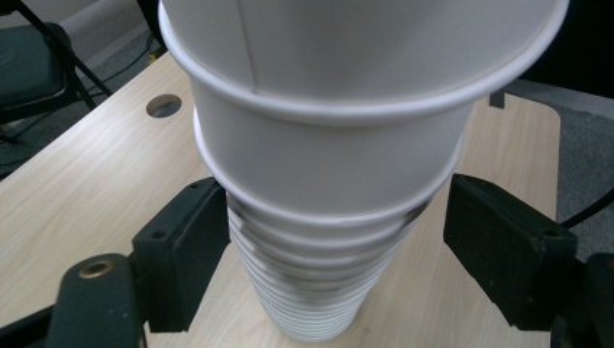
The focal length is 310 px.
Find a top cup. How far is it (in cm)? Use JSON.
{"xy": [330, 51], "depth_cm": 4.8}
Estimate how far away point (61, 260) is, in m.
0.318
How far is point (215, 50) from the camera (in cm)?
5.5
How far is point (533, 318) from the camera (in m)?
0.071
